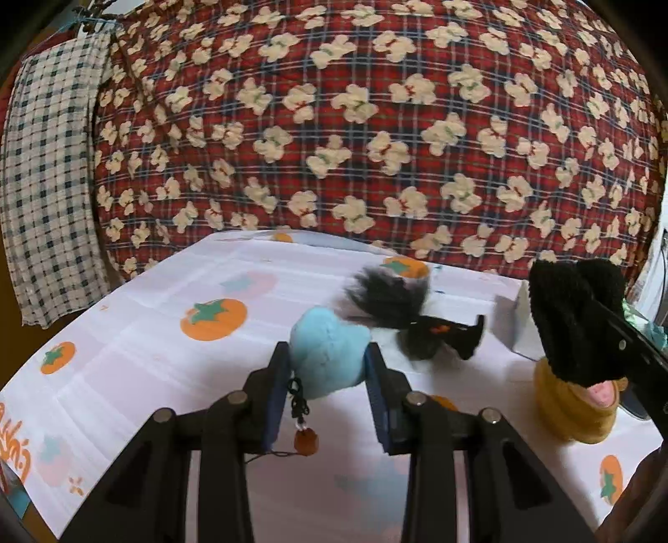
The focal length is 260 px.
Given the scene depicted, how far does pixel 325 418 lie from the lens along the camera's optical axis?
17.7 centimetres

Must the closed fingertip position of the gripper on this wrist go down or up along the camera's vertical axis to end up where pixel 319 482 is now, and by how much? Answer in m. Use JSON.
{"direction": "down", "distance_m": 0.092}

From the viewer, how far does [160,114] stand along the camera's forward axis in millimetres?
414

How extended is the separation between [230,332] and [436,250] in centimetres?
39.2

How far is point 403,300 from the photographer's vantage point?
9.51 inches

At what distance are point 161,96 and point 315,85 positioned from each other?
0.379m

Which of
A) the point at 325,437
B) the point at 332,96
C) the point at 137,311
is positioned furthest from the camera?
the point at 332,96

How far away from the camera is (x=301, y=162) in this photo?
1.375 feet

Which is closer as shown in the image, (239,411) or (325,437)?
(239,411)

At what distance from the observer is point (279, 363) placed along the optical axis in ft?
0.329

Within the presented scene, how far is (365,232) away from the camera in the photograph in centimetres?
47.1

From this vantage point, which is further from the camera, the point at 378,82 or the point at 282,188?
the point at 282,188

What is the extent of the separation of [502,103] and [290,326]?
0.498 meters

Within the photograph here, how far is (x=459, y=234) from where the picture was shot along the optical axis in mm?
425

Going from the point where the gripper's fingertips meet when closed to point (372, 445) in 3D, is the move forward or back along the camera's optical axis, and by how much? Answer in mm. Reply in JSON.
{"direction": "forward", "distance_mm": 26}

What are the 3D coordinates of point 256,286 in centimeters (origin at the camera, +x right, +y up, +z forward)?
(-9.9, 0.0, 35.2)

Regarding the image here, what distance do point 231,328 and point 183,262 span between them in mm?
229

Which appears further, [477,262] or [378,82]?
[477,262]

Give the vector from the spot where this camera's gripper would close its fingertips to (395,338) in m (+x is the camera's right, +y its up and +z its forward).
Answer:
(0.068, -0.017, 0.114)

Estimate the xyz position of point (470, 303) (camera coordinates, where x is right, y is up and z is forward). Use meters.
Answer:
(0.216, -0.027, 0.341)

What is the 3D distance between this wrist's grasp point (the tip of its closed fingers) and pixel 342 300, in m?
0.207

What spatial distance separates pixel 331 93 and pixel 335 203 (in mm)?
205

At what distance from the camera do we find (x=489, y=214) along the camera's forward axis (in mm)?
387

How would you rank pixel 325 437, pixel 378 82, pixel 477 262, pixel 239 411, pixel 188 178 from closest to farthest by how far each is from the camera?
pixel 239 411 → pixel 325 437 → pixel 378 82 → pixel 477 262 → pixel 188 178

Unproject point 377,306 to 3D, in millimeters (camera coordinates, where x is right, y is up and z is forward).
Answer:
(49, -20, 246)

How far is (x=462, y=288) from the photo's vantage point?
38.4 cm

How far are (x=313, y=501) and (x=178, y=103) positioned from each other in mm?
682
